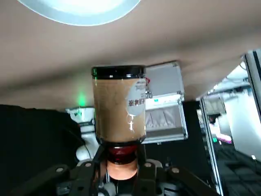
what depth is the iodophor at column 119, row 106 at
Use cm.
Depth: 11.3 cm.

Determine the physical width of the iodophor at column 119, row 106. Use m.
About 0.039 m, judging by the image.

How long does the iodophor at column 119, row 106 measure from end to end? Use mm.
Maybe 55 mm.

